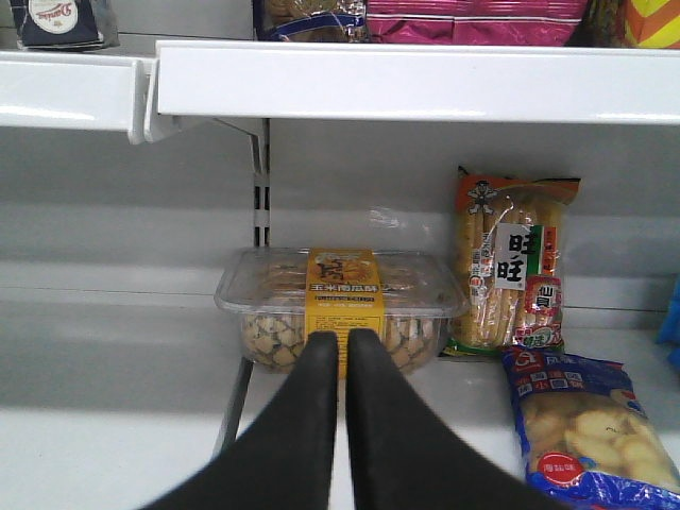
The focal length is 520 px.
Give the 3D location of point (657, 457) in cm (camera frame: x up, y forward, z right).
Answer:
(-16.1, 38.5, 23.1)

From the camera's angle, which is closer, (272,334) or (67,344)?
(272,334)

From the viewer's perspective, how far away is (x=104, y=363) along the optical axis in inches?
21.28

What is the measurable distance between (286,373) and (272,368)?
0.015m

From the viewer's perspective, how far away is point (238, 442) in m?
0.074

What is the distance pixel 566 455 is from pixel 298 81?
33.1cm

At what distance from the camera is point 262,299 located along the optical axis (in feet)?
1.613

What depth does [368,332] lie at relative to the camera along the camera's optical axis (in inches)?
4.64

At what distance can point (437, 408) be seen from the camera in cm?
47.9

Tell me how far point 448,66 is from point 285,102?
0.225ft

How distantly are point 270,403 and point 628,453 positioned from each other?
0.394 meters

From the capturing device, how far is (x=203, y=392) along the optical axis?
0.503 metres

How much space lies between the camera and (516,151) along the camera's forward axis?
58.0 cm

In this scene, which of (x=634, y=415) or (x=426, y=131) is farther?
(x=426, y=131)

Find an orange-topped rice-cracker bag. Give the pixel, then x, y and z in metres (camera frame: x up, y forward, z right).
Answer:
(515,267), at (-0.031, 0.555, 0.185)

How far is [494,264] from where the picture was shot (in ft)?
1.820

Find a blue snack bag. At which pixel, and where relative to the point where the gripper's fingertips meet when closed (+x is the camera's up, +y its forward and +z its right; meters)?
(584, 419), offset (-0.114, 0.299, 0.193)

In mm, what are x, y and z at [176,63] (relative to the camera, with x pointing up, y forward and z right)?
(72, 217, -67)

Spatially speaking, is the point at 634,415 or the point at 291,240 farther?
the point at 291,240

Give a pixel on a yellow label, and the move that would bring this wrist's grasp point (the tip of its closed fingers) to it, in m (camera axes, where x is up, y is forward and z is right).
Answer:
[343, 304], offset (-0.031, 0.355, 0.003)
